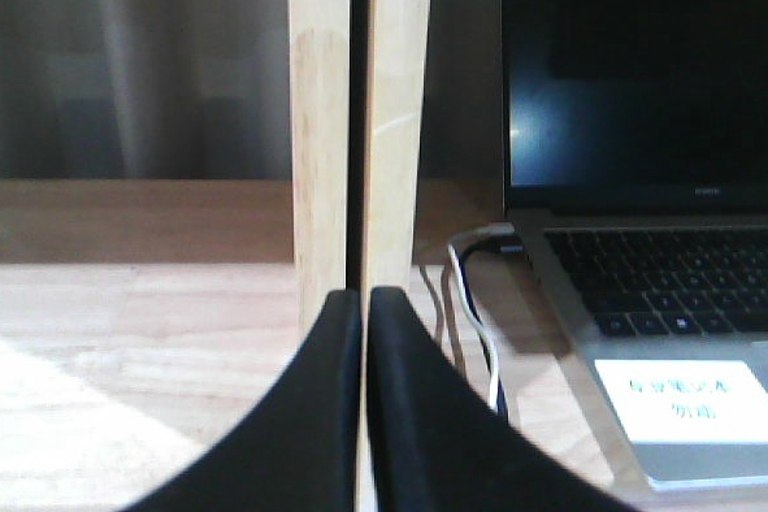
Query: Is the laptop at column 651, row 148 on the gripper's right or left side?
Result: Right for the laptop at column 651, row 148.
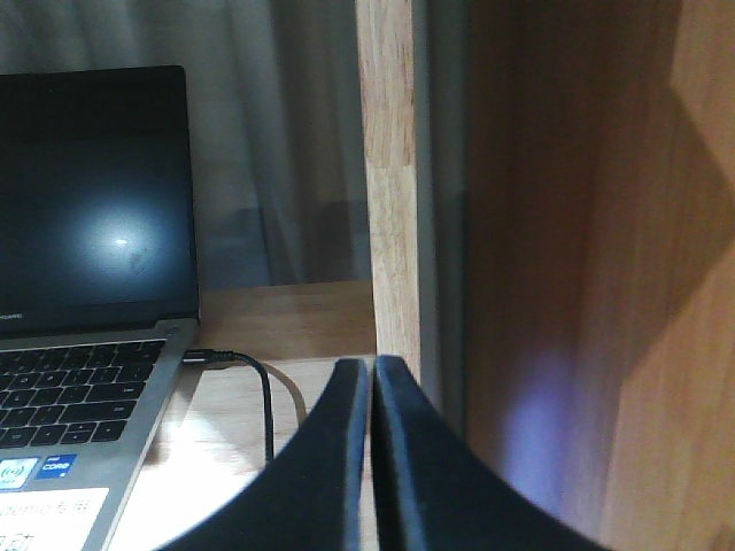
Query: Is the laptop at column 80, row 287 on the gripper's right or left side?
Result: Left for the laptop at column 80, row 287.
